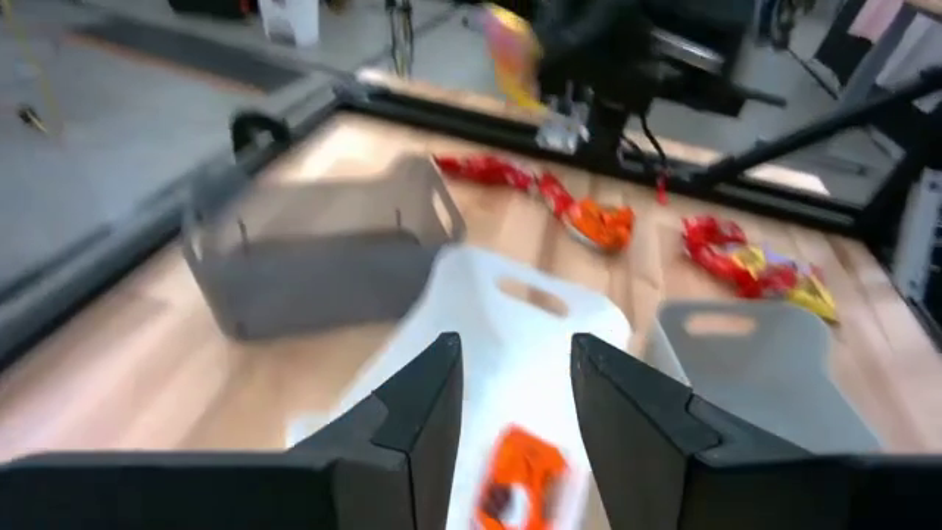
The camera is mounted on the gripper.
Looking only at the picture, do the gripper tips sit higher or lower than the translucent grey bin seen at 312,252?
lower
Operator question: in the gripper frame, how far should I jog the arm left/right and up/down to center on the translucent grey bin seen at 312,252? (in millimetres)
120mm left, 43mm down
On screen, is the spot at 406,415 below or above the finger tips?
below
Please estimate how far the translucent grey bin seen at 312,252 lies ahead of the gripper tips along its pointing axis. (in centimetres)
about 20.7cm
